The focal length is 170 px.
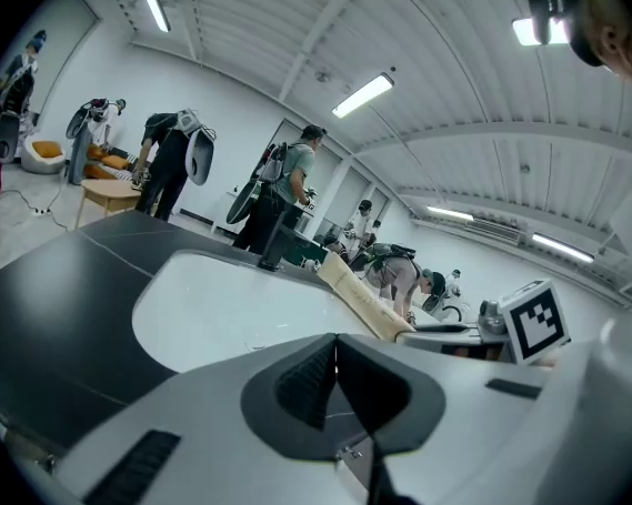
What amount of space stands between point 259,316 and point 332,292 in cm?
30.6

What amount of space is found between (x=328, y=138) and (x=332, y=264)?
410.9 centimetres

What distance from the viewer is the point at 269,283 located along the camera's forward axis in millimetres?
396

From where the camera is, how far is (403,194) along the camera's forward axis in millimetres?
3974

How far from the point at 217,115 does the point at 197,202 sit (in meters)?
1.700

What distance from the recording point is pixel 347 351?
89 mm

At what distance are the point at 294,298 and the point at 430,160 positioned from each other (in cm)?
342.3

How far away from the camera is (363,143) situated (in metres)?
3.189

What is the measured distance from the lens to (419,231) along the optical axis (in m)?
4.555

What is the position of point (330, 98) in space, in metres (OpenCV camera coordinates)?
(0.184, -2.601, 2.240)

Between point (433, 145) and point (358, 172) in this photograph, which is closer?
point (433, 145)

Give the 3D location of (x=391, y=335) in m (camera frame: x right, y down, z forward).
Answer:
(0.098, 0.111, 0.194)

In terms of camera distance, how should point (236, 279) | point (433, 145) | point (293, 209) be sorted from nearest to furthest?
point (236, 279) → point (293, 209) → point (433, 145)

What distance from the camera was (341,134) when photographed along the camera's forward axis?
3.210 m

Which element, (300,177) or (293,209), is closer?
(293,209)

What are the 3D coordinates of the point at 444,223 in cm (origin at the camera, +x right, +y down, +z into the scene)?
(342.7, -79.4, 373.2)

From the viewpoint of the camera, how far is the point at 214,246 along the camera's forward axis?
40.3cm

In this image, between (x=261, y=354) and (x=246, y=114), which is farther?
(x=246, y=114)

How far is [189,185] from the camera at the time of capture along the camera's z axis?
2724 mm

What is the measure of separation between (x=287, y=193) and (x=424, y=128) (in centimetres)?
227.9

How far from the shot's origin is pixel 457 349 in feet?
0.412

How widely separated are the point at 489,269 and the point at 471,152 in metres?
2.831

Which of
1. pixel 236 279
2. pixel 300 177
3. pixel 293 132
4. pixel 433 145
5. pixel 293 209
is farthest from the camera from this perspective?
pixel 293 132
